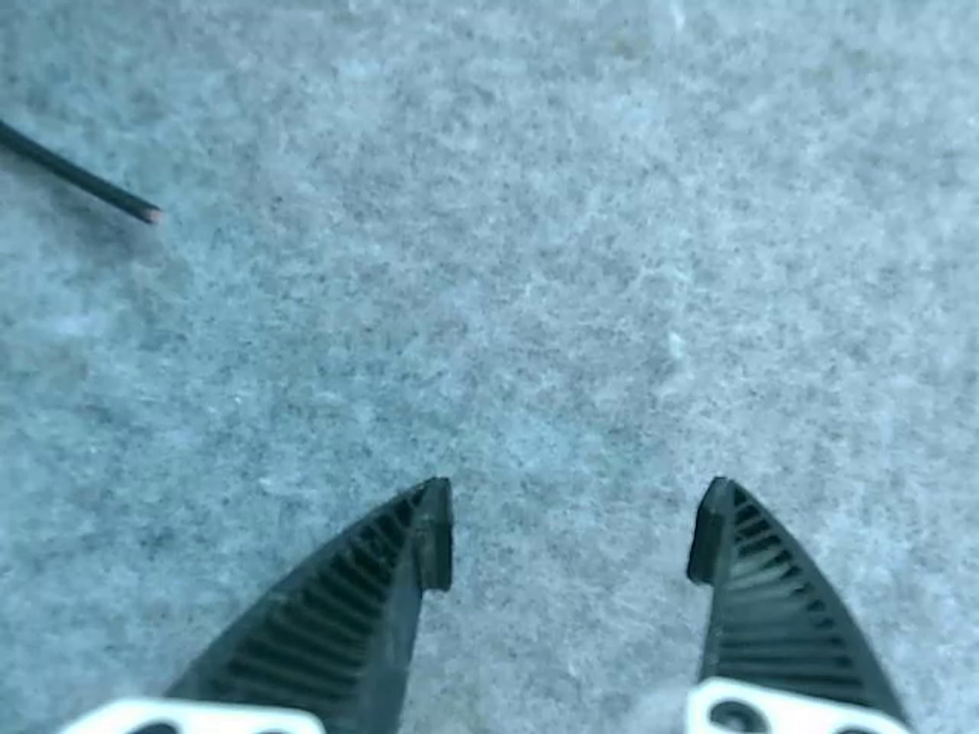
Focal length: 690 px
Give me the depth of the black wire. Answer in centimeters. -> Somewhere near 12.6cm.
